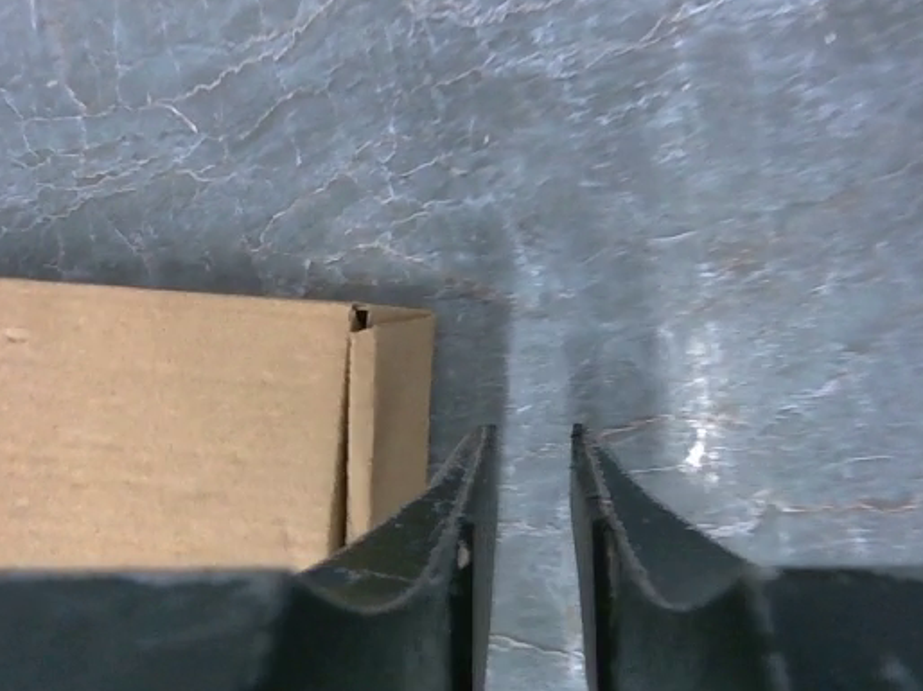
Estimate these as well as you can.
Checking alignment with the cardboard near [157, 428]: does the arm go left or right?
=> left
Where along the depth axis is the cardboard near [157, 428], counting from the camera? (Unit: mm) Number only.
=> 149
